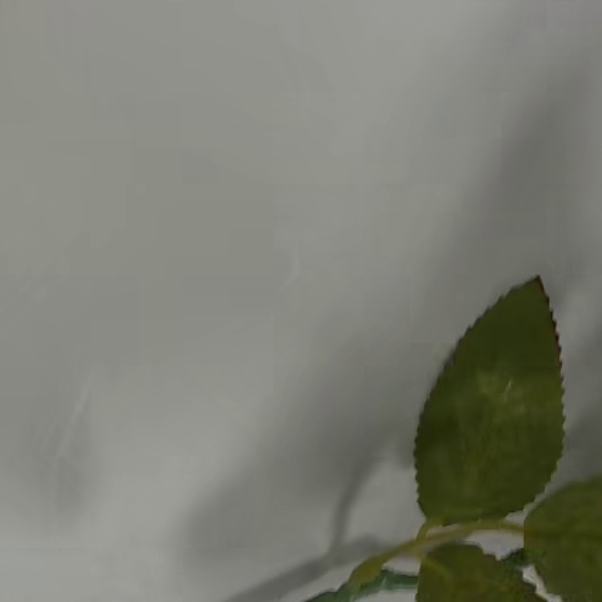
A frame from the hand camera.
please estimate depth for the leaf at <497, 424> 13.2 cm
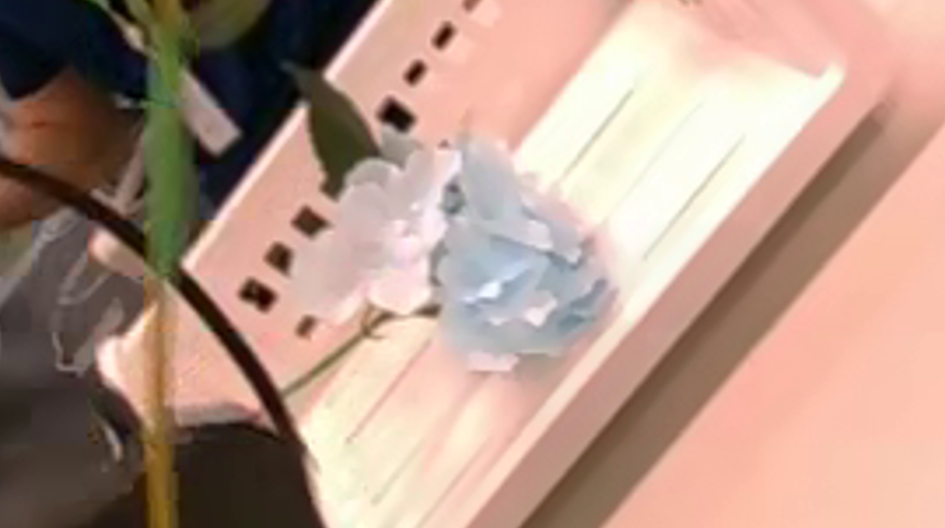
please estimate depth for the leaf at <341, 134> 65.0 cm
